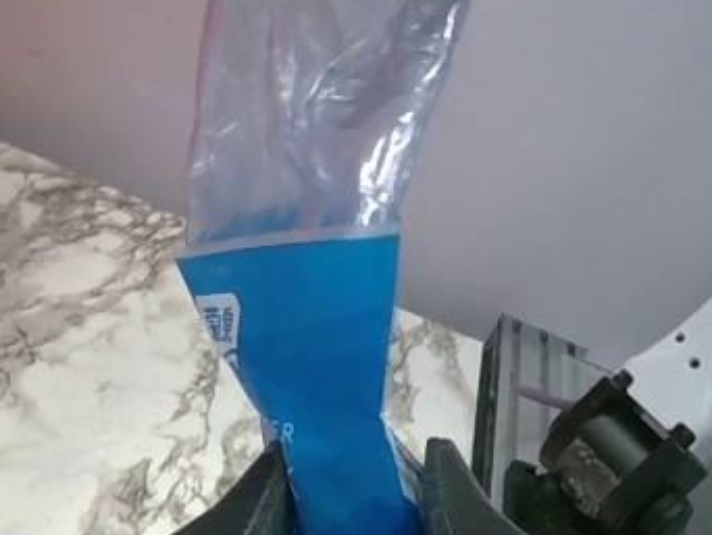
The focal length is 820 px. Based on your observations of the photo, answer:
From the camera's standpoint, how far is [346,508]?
0.12 meters

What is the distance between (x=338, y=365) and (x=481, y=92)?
24.39 inches

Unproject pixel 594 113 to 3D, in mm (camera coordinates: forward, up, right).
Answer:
(700, 130, 203)

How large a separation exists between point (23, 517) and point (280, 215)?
37.8 cm

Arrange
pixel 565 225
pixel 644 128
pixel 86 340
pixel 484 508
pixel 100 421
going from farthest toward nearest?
pixel 565 225 → pixel 644 128 → pixel 86 340 → pixel 100 421 → pixel 484 508

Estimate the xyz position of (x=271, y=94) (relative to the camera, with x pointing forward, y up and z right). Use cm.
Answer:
(12.5, 2.5, -1.2)

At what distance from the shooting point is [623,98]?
690 mm

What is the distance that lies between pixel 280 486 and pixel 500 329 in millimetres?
679

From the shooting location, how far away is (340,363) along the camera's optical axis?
0.388ft

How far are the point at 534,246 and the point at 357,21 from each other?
2.157ft

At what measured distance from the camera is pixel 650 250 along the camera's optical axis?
2.438ft

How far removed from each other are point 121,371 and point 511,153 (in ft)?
1.25

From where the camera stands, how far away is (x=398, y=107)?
121 mm

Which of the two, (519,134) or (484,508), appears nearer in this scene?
(484,508)

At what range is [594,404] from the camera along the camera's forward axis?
45.5cm

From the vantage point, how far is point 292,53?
0.406ft

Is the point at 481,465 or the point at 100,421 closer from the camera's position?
the point at 100,421

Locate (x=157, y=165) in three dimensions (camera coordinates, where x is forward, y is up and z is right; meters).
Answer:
(0.781, 0.093, -0.183)

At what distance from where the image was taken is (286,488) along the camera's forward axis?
12.0 cm

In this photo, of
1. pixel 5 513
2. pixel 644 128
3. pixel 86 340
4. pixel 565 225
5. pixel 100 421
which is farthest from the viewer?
pixel 565 225

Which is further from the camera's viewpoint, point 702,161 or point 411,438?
point 702,161

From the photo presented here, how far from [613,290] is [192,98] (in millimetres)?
424

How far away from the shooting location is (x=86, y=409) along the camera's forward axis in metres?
0.51
